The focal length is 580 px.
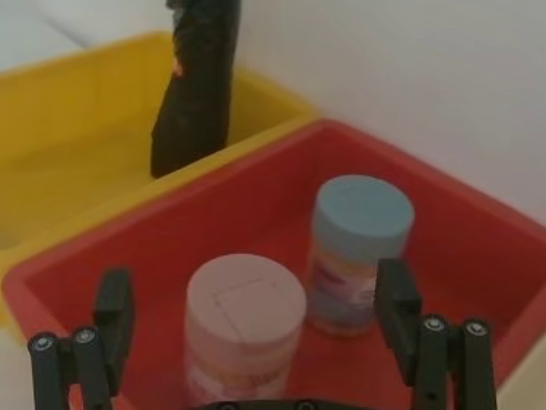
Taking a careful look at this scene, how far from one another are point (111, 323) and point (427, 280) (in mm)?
242

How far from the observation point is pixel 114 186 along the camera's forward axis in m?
0.411

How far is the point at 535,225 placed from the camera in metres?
0.317

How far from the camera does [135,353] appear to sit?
0.990 feet

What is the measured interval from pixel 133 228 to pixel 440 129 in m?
0.189

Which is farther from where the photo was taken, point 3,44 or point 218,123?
point 3,44

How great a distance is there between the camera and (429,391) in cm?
13.9

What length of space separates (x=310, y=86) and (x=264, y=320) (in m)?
0.222

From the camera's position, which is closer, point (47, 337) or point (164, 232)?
point (47, 337)

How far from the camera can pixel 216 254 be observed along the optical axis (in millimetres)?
346

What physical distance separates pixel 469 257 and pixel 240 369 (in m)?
0.171

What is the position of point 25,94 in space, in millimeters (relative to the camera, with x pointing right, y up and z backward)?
(-181, 81, -403)

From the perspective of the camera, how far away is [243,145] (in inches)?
13.68

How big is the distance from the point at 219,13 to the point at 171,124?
0.088 metres

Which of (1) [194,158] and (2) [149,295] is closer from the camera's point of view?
(2) [149,295]

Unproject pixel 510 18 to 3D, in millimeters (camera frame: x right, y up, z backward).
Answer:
(118, 93, -291)

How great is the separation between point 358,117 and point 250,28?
0.363ft

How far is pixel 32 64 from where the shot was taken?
0.404 m

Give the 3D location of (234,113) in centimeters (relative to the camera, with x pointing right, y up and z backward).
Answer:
(-3.0, 7.0, -43.1)

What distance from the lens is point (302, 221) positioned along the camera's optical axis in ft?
1.286

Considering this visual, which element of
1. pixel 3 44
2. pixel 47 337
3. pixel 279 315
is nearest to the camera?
pixel 47 337

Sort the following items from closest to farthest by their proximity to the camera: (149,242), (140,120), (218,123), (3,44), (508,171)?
(149,242)
(508,171)
(218,123)
(140,120)
(3,44)

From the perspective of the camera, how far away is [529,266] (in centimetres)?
31.5
